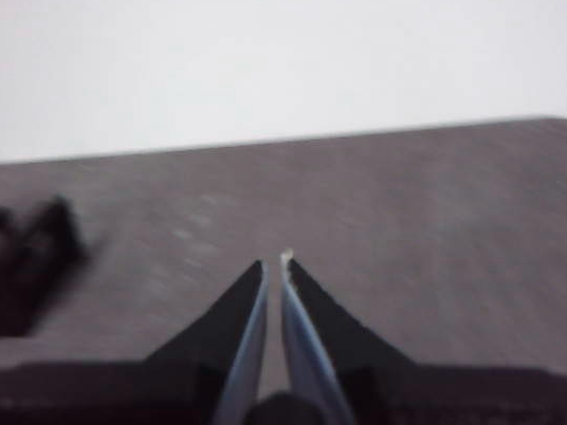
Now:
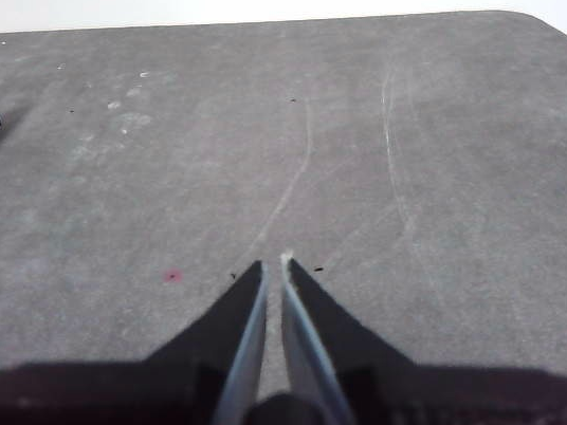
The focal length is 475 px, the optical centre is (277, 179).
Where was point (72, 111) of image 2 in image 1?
[147, 240]
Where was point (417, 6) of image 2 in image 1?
[464, 118]
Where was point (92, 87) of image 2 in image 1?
[164, 214]
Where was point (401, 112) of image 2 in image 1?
[451, 239]
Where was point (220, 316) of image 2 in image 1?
on the gripper
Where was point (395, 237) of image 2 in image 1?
hidden
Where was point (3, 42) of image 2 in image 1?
[89, 168]
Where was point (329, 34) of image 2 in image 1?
[379, 150]
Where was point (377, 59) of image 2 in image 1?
[425, 178]
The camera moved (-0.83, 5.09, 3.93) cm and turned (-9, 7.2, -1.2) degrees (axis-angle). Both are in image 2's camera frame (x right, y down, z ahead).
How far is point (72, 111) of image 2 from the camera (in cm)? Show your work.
Match in image 1: (147, 240)
Lens distortion: small
Corrected for the turn = (147, 240) rotated by (9, -7.2, 1.2) degrees = (81, 163)
Disparity in y = 163 - 111 = 52 px
Pixels from centre = 163 - 179 = -16 px
Depth = (focal length * move down - pixels from centre * move ahead) / disparity = (475 * 5.09 - (-16) * 3.93) / 52 = (2417.75 - (-62.88)) / 52 = 2480.63 / 52 = 47.7 cm
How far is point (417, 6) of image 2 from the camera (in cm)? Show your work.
Match in image 1: (464, 118)
Lens distortion: small
Corrected for the turn = (464, 118) rotated by (9, -7.2, 1.2) degrees = (405, 47)
Disparity in y = 47 - 6 = 41 px
Pixels from centre = 47 - 179 = -132 px
Depth = (focal length * move down - pixels from centre * move ahead) / disparity = (475 * 5.09 - (-132) * 3.93) / 41 = (2417.75 - (-518.76)) / 41 = 2936.51 / 41 = 71.6 cm
